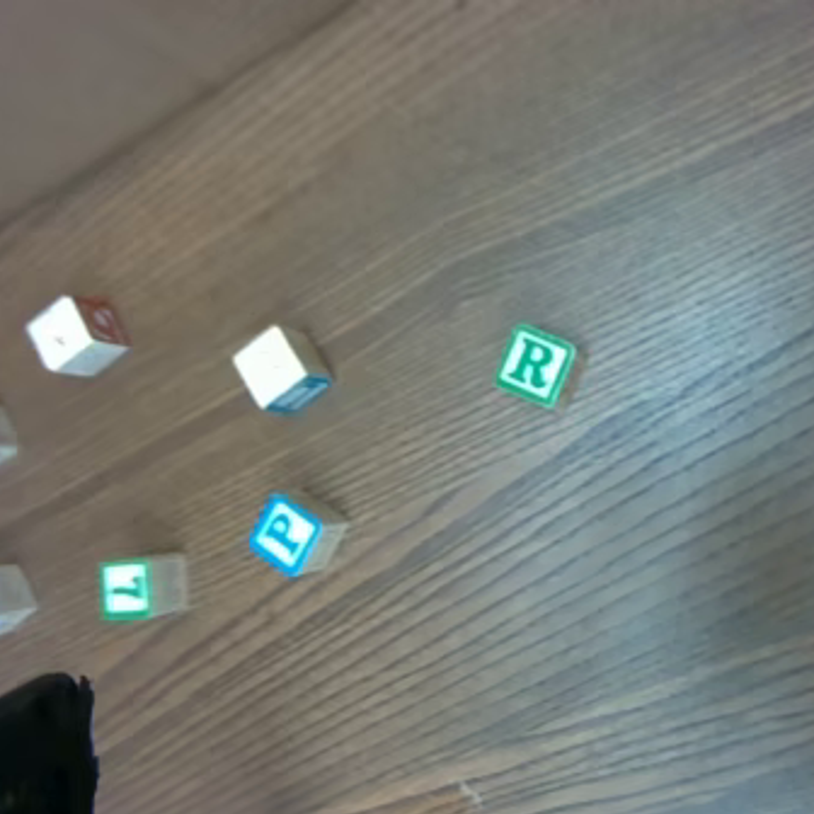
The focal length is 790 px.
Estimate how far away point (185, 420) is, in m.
0.422
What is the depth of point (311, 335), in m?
0.404
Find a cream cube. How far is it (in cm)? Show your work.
Pixel: (76, 335)
Edges: (59, 299), (96, 372)
Apparent size = sqrt((96 - 59)**2 + (372 - 299)**2) = 82 px
True size ~ 4.2 cm
Depth = focal length * true size / apparent size = 790 * 4.2 / 82 = 40.5 cm
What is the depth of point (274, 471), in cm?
40.7
